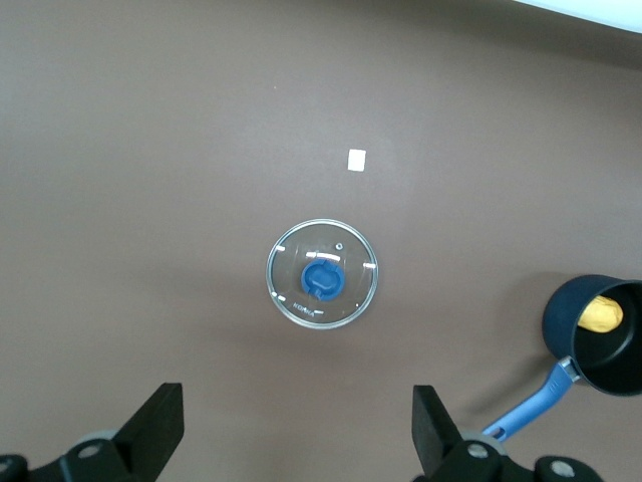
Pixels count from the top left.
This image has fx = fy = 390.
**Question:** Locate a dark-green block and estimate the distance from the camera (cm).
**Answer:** No dark-green block in view

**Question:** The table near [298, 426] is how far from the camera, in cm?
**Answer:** 62.9 cm

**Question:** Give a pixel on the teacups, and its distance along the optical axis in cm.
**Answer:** Not found

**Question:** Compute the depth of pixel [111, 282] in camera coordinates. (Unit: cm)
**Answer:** 59.6 cm

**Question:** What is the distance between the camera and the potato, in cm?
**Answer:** 57.4 cm

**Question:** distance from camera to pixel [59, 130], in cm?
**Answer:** 57.1 cm

